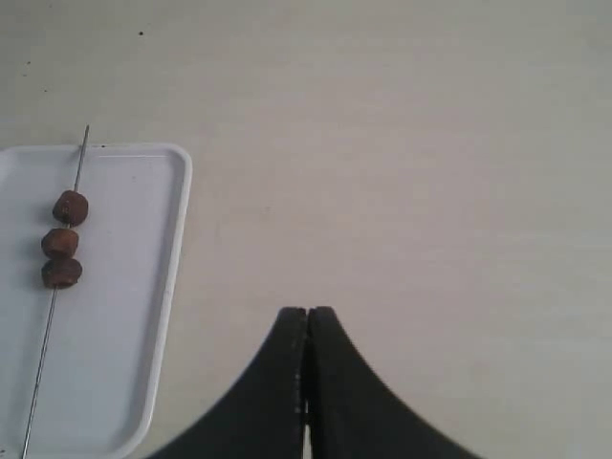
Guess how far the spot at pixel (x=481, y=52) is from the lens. 492 mm from the camera.
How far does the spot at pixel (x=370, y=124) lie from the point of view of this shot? About 447 mm from the camera.
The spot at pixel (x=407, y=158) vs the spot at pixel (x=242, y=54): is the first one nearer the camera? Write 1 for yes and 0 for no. 1
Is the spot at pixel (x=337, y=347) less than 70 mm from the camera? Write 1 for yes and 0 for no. 0
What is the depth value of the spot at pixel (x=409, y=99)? That's 461 mm.
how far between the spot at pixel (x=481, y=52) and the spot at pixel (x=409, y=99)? Straight line: 103 mm.
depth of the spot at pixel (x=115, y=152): 435 mm from the camera.
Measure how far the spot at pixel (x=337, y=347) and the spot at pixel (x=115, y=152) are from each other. My estimate is 393 mm.
